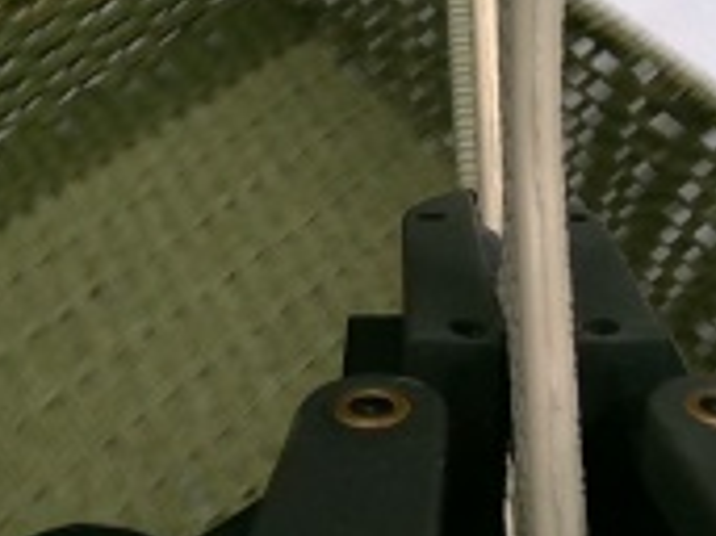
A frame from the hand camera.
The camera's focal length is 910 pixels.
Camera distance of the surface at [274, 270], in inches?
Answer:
13.7 in
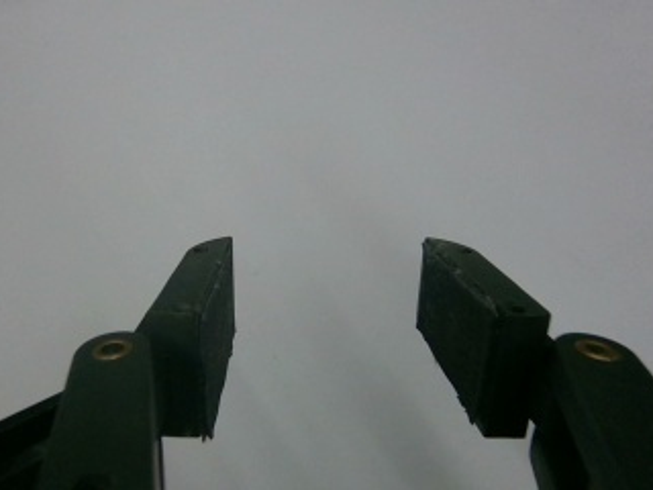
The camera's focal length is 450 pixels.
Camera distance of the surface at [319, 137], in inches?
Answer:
10.2 in
